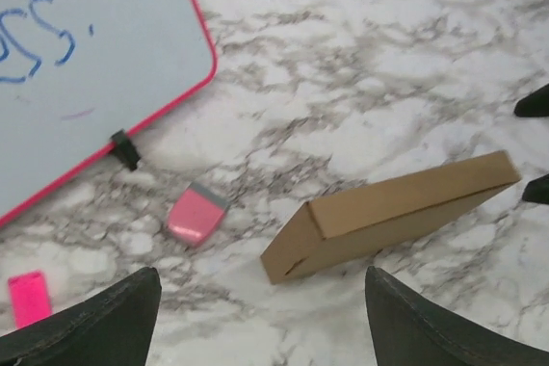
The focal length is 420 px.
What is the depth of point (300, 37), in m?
0.531
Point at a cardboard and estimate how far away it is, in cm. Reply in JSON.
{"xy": [357, 221], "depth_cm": 28.8}
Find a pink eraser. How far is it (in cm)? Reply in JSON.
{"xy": [26, 285], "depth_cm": 33.0}
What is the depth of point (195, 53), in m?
0.408
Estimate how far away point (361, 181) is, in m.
0.469
